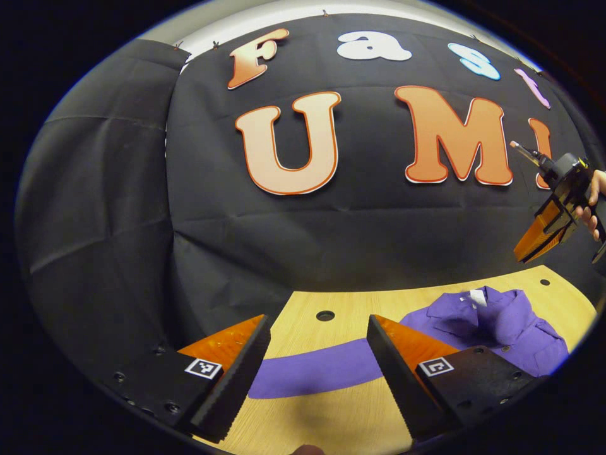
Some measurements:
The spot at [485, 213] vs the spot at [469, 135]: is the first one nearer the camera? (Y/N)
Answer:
N
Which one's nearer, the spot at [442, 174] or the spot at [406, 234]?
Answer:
Looks like the spot at [442, 174].
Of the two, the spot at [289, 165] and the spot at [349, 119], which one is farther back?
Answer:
the spot at [289, 165]
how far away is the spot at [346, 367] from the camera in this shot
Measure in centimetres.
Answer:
34.0 cm.
